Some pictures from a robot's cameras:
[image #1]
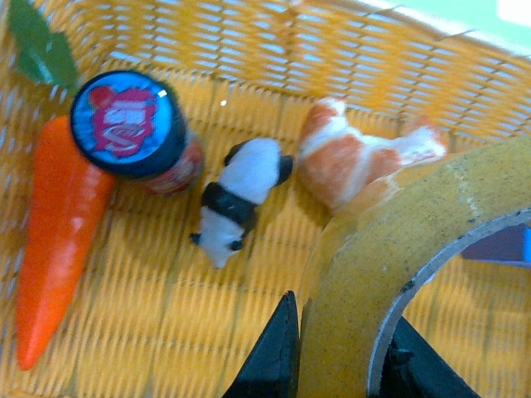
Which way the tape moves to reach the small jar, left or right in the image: left.
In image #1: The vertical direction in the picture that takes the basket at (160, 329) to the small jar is up.
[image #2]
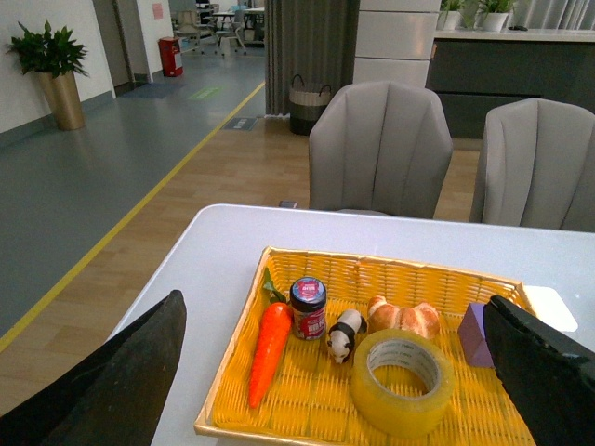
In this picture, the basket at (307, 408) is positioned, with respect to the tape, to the left.
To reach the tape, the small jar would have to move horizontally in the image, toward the right.
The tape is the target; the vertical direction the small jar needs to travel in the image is down.
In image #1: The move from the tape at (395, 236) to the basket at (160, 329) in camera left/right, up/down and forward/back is 10 centimetres left, 6 centimetres down and 16 centimetres forward.
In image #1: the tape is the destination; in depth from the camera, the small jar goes closer
